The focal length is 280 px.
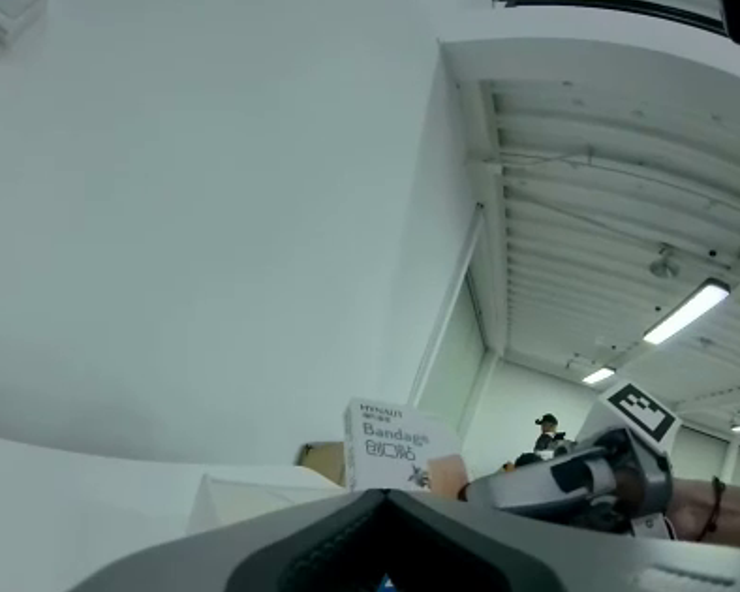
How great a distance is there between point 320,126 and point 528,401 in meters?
5.193

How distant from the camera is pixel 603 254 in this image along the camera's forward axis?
199.7 cm

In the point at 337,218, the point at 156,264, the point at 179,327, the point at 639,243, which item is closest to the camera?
the point at 156,264

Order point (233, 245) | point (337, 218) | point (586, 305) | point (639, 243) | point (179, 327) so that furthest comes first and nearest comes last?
point (586, 305) > point (639, 243) > point (337, 218) > point (233, 245) > point (179, 327)

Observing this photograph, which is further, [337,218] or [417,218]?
[417,218]

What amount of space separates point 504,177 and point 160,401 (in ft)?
7.460

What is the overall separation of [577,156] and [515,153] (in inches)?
15.25

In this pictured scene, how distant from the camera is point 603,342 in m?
3.173

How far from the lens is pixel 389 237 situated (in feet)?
3.573

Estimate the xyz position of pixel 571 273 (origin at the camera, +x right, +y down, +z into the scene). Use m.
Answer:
(1.954, -0.285, 2.426)

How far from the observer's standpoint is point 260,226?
61.9cm

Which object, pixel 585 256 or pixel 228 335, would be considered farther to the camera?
pixel 585 256

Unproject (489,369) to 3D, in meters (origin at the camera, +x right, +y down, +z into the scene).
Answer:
(2.139, 1.267, 4.675)

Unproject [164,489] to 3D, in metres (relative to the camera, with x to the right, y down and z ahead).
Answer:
(-0.287, 0.249, 0.281)

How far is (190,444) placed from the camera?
522 mm

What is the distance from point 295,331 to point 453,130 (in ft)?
4.282

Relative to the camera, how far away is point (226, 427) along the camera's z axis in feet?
1.986

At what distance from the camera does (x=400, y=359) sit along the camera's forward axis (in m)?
1.425

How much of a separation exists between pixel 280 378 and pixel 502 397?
487.9cm

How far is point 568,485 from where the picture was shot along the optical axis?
13.7cm

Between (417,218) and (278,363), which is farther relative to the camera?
(417,218)

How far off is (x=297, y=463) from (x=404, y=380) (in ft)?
2.704

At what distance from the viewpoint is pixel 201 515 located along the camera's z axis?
20.3cm
